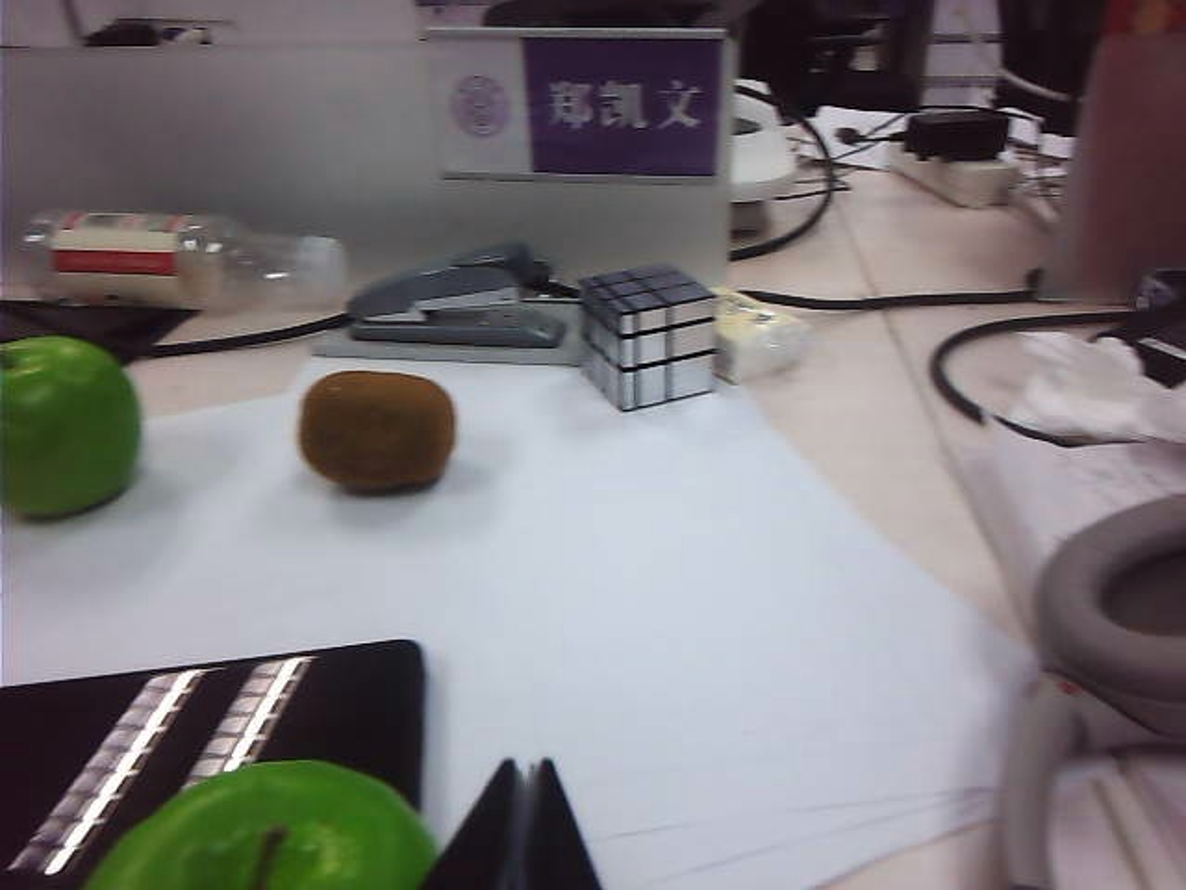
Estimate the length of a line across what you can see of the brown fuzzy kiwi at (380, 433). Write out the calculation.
True span: about 6.9 cm
Opposite edges: (297, 433), (454, 433)
Span in the image = 454 - 297 = 157 px
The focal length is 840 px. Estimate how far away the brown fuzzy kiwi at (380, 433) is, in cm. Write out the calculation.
Depth = focal length * true span / span in the image = 840 * 6.9 / 157 = 36.9 cm
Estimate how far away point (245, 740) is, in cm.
26.1
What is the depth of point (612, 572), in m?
0.340
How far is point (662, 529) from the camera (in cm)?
36.3
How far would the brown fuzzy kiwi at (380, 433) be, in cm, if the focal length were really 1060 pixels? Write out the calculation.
Depth = focal length * true span / span in the image = 1060 * 6.9 / 157 = 46.6 cm
